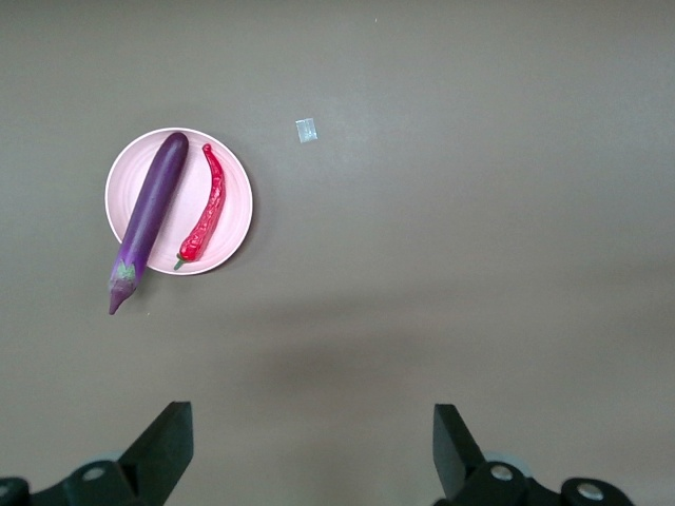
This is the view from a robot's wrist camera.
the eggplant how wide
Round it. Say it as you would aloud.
Four centimetres.
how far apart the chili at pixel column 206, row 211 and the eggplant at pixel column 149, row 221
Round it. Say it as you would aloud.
Seven centimetres.
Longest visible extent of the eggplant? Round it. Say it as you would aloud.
Twenty-six centimetres.
